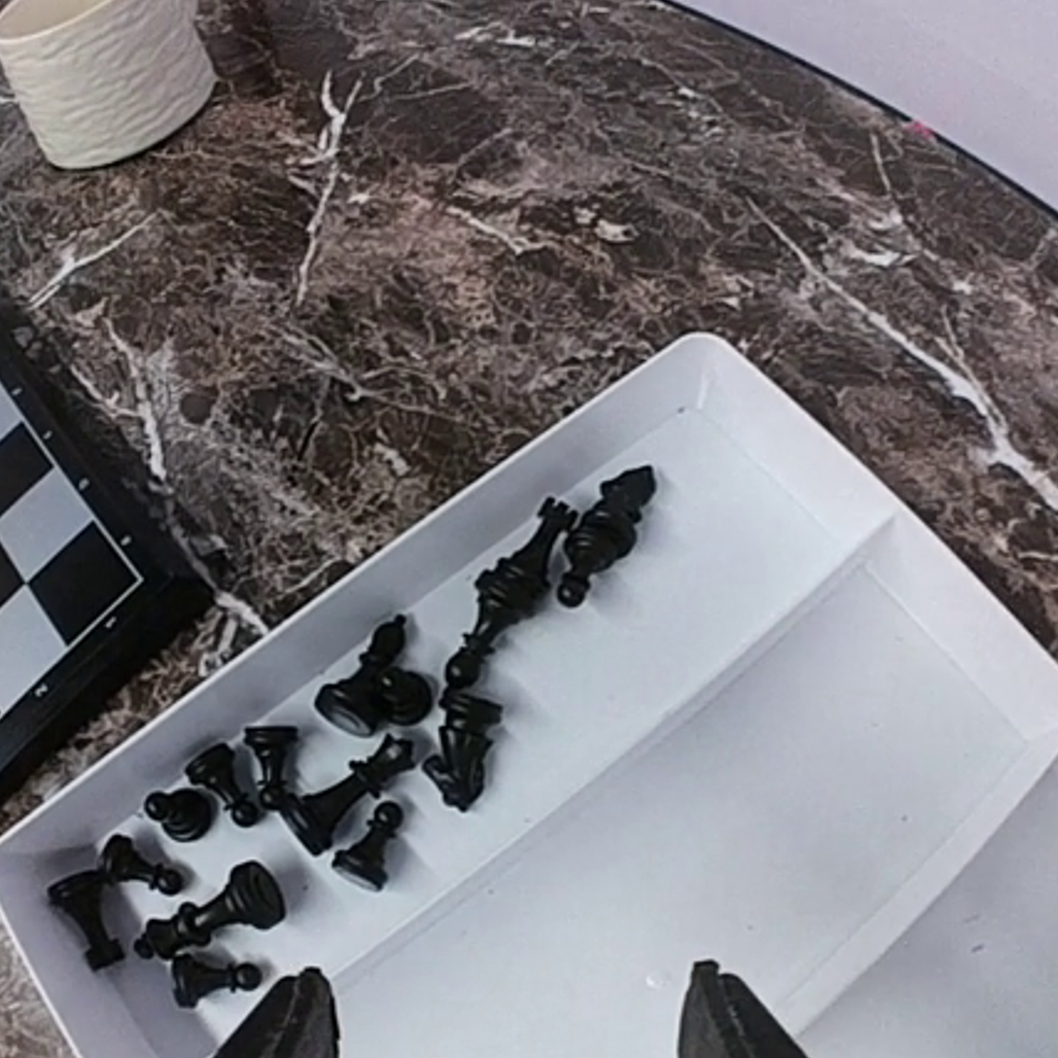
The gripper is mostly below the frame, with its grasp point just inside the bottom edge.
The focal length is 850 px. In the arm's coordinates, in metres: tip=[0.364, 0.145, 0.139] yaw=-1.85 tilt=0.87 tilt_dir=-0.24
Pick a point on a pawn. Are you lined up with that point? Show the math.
Pawn: pixel (360, 863)
Where the gripper would land if lowered vertically: (532, 979)
Offset right in the image ≈ -0.044 m
Offset up in the image ≈ 0.030 m
Image right, in the arm's axes = (cos(yaw), sin(yaw)) = (cos(-1.85), sin(-1.85)) = (-0.276, -0.961)
Image up, in the arm's axes = (-sin(yaw), cos(yaw)) = (0.961, -0.276)
Move = offset right × image right + offset up × image up = -0.044 × (-0.276, -0.961) + 0.030 × (0.961, -0.276) = (0.041, 0.034) m
New position = tip + move = (0.364, 0.145) + (0.041, 0.034) = (0.405, 0.179) m
Distance to move = √(0.041² + 0.034²) = 0.053 m
Lined up (within 0.02 m)? 0.053 ≥ 0.02, so no
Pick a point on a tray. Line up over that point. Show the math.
Tray: pixel (789, 759)
Where the gripper would land if lowered vertically: (532, 979)
Offset right in the image ≈ 0.073 m
Offset up in the image ≈ 0.057 m
Image right, in the arm's axes = (cos(yaw), sin(yaw)) = (cos(-1.85), sin(-1.85)) = (-0.276, -0.961)
Image up, in the arm's axes = (-sin(yaw), cos(yaw)) = (0.961, -0.276)
Move = offset right × image right + offset up × image up = 0.073 × (-0.276, -0.961) + 0.057 × (0.961, -0.276) = (0.035, -0.086) m
New position = tip + move = (0.364, 0.145) + (0.035, -0.086) = (0.399, 0.059) m
Distance to move = √(0.035² + (-0.086)²) = 0.093 m
Lined up before moving (within 0.02 m)? 0.093 ≥ 0.02, so no
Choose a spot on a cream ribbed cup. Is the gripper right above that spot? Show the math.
Cream ribbed cup: pixel (107, 65)
Where the gripper would land if lowered vertically: (532, 979)
Offset right in the image ≈ -0.188 m
Offset up in the image ≈ 0.358 m
Image right, in the arm's axes = (cos(yaw), sin(yaw)) = (cos(-1.85), sin(-1.85)) = (-0.276, -0.961)
Image up, in the arm's axes = (-sin(yaw), cos(yaw)) = (0.961, -0.276)
Move = offset right × image right + offset up × image up = -0.188 × (-0.276, -0.961) + 0.358 × (0.961, -0.276) = (0.396, 0.082) m
New position = tip + move = (0.364, 0.145) + (0.396, 0.082) = (0.760, 0.227) m
Distance to move = √(0.396² + 0.082²) = 0.404 m
Lined up (within 0.02 m)? 0.404 ≥ 0.02, so no
